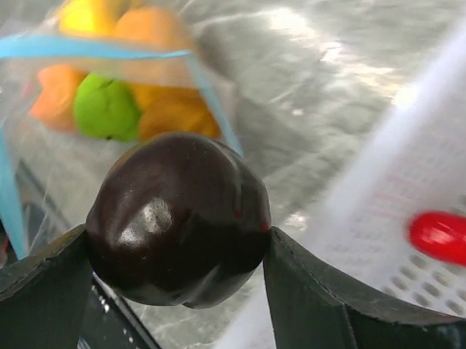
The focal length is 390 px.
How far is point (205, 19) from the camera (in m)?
0.338
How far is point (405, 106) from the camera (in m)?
0.162
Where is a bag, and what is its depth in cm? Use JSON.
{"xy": [93, 88], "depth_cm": 33.2}
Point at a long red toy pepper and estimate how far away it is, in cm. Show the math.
Location: (455, 239)
Edges: (449, 262), (460, 217)
Size in pixels = sqrt((460 - 449)^2 + (262 - 217)^2) = 46 px
Physical size ≈ 2.6 cm
Depth = focal length * physical size / size in pixels = 390 * 2.6 / 46 = 22.0 cm
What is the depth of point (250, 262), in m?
0.129
